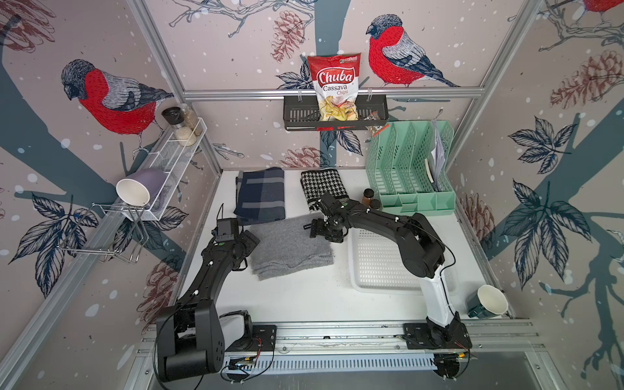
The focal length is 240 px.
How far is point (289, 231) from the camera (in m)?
0.952
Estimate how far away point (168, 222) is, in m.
0.895
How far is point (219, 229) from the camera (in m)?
0.693
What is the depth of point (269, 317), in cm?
79.8
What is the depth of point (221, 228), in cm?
69.4
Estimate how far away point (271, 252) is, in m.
0.899
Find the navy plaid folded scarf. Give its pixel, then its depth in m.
(262, 190), 1.118 m
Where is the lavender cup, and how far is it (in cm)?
(148, 184), 62.0 cm
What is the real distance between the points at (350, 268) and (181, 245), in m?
0.690
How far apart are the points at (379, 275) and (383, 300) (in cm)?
8.4
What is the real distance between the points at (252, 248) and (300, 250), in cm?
18.7
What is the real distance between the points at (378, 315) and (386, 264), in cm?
18.6
